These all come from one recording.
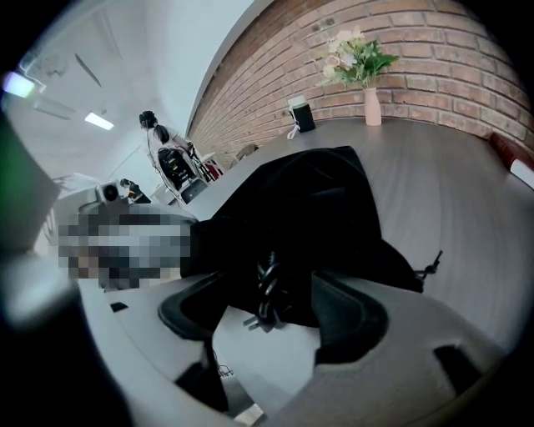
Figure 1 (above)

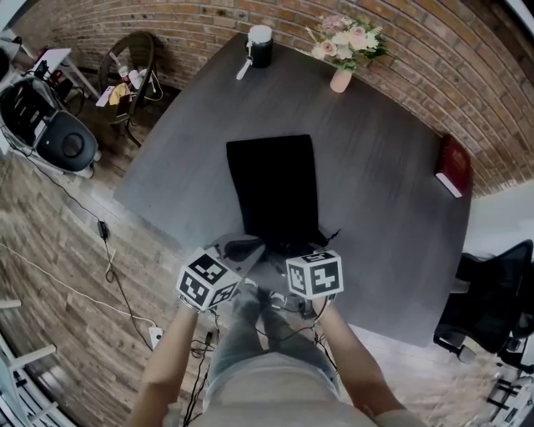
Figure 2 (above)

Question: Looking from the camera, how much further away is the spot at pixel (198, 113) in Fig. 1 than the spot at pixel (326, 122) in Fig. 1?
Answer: Roughly 1.06 m farther from the camera.

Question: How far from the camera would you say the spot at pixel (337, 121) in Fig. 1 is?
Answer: I'd estimate 0.47 m.

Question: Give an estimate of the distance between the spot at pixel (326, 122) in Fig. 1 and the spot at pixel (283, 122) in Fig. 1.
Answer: Straight line: 0.36 m.

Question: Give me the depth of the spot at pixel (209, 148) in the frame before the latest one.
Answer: Looks like 2.35 m.

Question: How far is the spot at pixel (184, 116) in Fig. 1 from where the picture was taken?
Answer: Its depth is about 1.69 m.

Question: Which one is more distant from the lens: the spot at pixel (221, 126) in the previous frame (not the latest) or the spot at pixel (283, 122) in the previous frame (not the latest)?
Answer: The spot at pixel (221, 126) in the previous frame (not the latest) sits farther back.

